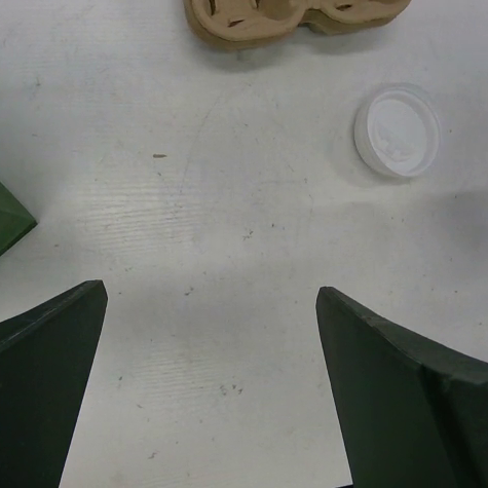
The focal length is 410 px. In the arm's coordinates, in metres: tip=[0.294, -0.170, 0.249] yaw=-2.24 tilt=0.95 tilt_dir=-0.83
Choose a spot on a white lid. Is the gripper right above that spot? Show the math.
White lid: at (397, 127)
Spot straight below the gripper: (167, 276)
Error right in the picture ~ 0.225 m
Error up in the picture ~ 0.150 m
Picture right, in the arm's axes = (cos(yaw), sin(yaw)) = (cos(-2.24), sin(-2.24)) = (-0.620, -0.784)
Picture up, in the arm's axes = (-sin(yaw), cos(yaw)) = (0.784, -0.620)
Move = error right * picture right + error up * picture up = 0.225 * (-0.620, -0.784) + 0.150 * (0.784, -0.620) = (-0.022, -0.269) m
New position = tip + move = (0.294, -0.170) + (-0.022, -0.269) = (0.272, -0.439) m
Distance to move = sqrt((-0.022)**2 + (-0.269)**2) = 0.270 m
Lined up (within 0.02 m)? 0.270 >= 0.02, so no
